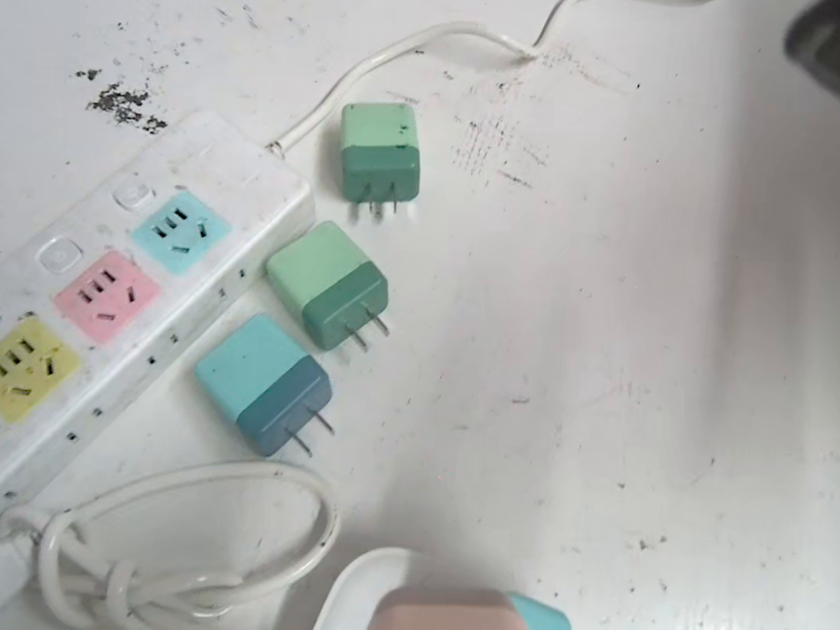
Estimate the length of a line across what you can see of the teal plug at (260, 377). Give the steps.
Real size ≈ 4.9 cm
Edge pixels: (226, 340), (304, 425)
Size in the image = √((304 - 226)² + (425 - 340)²) = 115 px
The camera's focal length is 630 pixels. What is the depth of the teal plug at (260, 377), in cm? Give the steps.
Depth = focal length × real size / size in the image = 630 × 4.9 / 115 = 26.8 cm
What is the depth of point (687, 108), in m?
0.398
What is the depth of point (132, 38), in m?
0.386
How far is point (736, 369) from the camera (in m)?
0.319
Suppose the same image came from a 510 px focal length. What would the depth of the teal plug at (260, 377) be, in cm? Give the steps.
Depth = focal length × real size / size in the image = 510 × 4.9 / 115 = 21.7 cm
